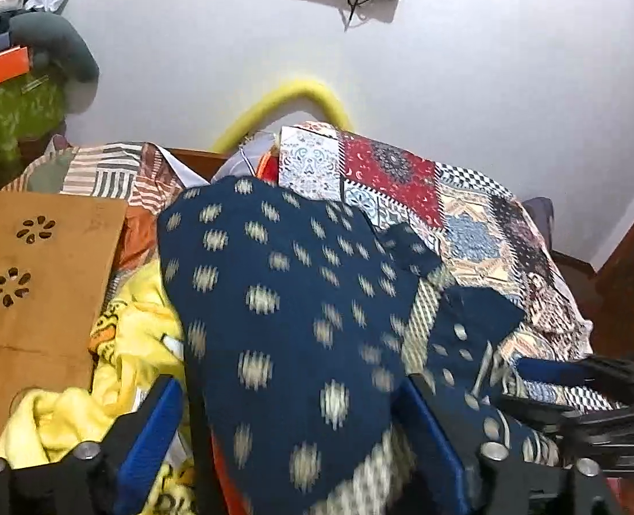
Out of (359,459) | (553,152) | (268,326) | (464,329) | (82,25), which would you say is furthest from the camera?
(553,152)

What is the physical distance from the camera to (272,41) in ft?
3.60

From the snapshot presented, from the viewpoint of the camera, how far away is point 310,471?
0.09 metres

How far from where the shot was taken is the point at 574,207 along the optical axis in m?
1.60

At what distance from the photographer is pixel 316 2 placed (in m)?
1.00

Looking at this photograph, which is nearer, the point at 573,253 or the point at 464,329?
the point at 464,329

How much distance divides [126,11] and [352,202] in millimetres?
1188

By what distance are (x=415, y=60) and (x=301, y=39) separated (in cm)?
42.9

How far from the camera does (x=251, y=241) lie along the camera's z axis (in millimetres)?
151

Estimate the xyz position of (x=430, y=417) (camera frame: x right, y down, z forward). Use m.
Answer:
(0.033, 0.044, 0.089)

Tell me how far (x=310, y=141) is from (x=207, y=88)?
0.89 meters

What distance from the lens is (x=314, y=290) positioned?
5.69 inches

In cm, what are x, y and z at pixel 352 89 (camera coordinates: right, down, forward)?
(14.2, -64.5, 124.3)

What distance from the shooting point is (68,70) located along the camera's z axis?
949 millimetres

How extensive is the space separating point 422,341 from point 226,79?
50.87 inches

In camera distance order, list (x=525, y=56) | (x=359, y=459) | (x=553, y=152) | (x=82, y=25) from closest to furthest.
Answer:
(x=359, y=459) < (x=82, y=25) < (x=525, y=56) < (x=553, y=152)

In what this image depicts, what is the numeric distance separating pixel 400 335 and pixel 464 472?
0.11 m

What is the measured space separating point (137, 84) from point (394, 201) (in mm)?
1162

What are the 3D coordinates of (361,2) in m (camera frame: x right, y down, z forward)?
(0.173, -0.903, 1.000)

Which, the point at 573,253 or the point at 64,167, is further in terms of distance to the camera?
the point at 573,253

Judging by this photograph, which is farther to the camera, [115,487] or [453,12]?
[453,12]

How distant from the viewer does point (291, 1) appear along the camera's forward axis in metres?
0.99

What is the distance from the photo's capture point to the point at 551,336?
569 millimetres
